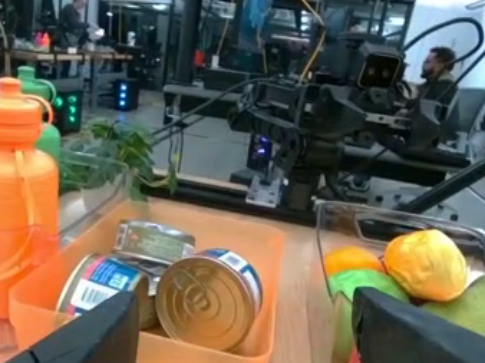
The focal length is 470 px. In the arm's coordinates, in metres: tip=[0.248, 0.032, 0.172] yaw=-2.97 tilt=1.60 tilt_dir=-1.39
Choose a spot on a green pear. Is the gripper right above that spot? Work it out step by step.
Green pear: pixel (481, 310)
Where the gripper would land: below the picture
Error right in the picture ≈ 0.216 m
Error up in the picture ≈ 0.213 m
Picture right, in the arm's axes = (cos(yaw), sin(yaw)) = (cos(-2.97), sin(-2.97)) = (-0.985, -0.171)
Picture up, in the arm's axes = (-sin(yaw), cos(yaw)) = (0.171, -0.985)
Move = error right × picture right + error up × picture up = 0.216 × (-0.985, -0.171) + 0.213 × (0.171, -0.985) = (-0.176, -0.247) m
New position = tip + move = (0.248, 0.032) + (-0.176, -0.247) = (0.072, -0.215) m
Distance to move = √((-0.176)² + (-0.247)²) = 0.303 m
Lined up (within 0.02 m)? 0.303 ≥ 0.02, so no
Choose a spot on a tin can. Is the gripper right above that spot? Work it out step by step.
Tin can: pixel (102, 277)
Where the gripper would land: below the picture
Error right in the picture ≈ -0.068 m
Error up in the picture ≈ 0.204 m
Picture right, in the arm's axes = (cos(yaw), sin(yaw)) = (cos(-2.97), sin(-2.97)) = (-0.985, -0.171)
Picture up, in the arm's axes = (-sin(yaw), cos(yaw)) = (0.171, -0.985)
Move = error right × picture right + error up × picture up = -0.068 × (-0.985, -0.171) + 0.204 × (0.171, -0.985) = (0.102, -0.189) m
New position = tip + move = (0.248, 0.032) + (0.102, -0.189) = (0.350, -0.157) m
Distance to move = √(0.102² + (-0.189)²) = 0.215 m
Lined up (within 0.02 m)? 0.215 ≥ 0.02, so no
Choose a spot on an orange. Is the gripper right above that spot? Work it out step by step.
Orange: pixel (350, 258)
Where the gripper would land: below the picture
Error right in the picture ≈ 0.149 m
Error up in the picture ≈ 0.319 m
Picture right, in the arm's axes = (cos(yaw), sin(yaw)) = (cos(-2.97), sin(-2.97)) = (-0.985, -0.171)
Picture up, in the arm's axes = (-sin(yaw), cos(yaw)) = (0.171, -0.985)
Move = error right × picture right + error up × picture up = 0.149 × (-0.985, -0.171) + 0.319 × (0.171, -0.985) = (-0.092, -0.340) m
New position = tip + move = (0.248, 0.032) + (-0.092, -0.340) = (0.156, -0.308) m
Distance to move = √((-0.092)² + (-0.340)²) = 0.352 m
Lined up (within 0.02 m)? 0.352 ≥ 0.02, so no
